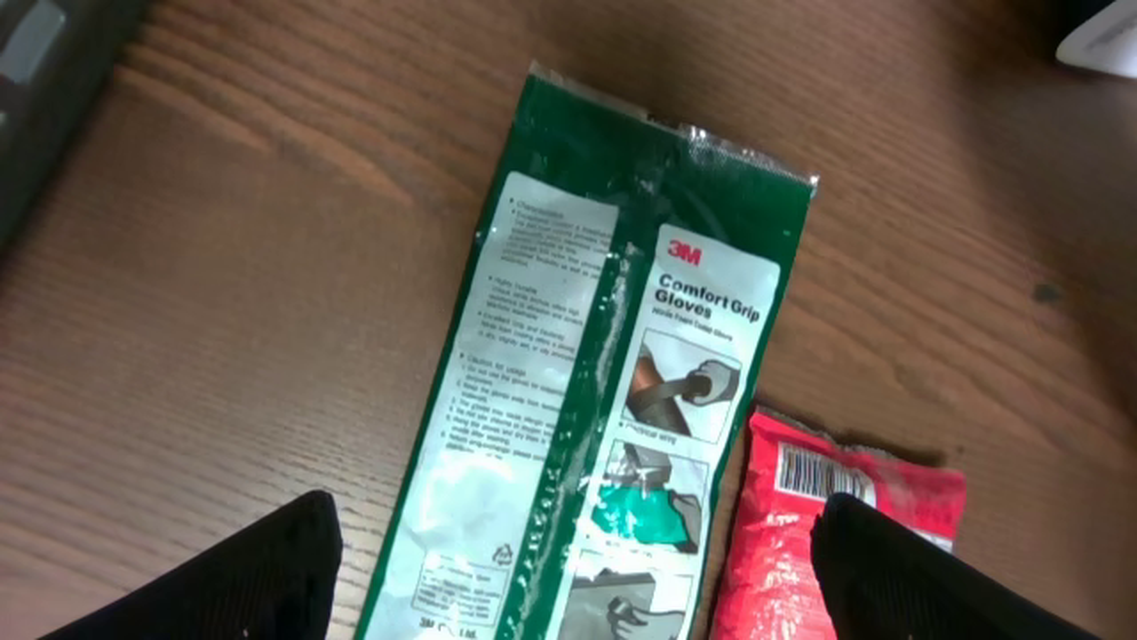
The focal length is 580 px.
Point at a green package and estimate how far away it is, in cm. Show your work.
Location: (636, 237)
Edges: (442, 351), (734, 436)
Span in pixels = sqrt((734 - 442)**2 + (436 - 351)**2) = 304 px
Actual span ~ 13.1 cm
Distance = focal length * actual span / span in pixels = 580 * 13.1 / 304 = 25.0 cm
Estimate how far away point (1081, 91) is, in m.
0.314
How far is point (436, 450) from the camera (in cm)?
23.1
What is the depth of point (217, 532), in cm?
22.4
